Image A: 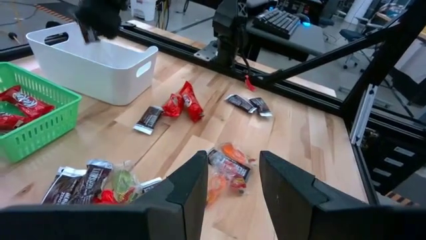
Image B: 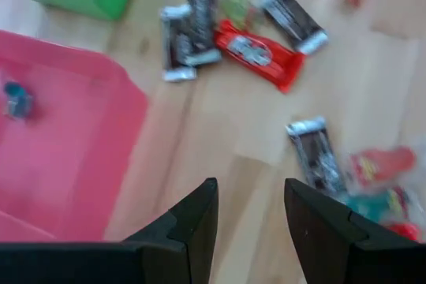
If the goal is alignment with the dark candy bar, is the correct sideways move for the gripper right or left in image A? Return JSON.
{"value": "left"}
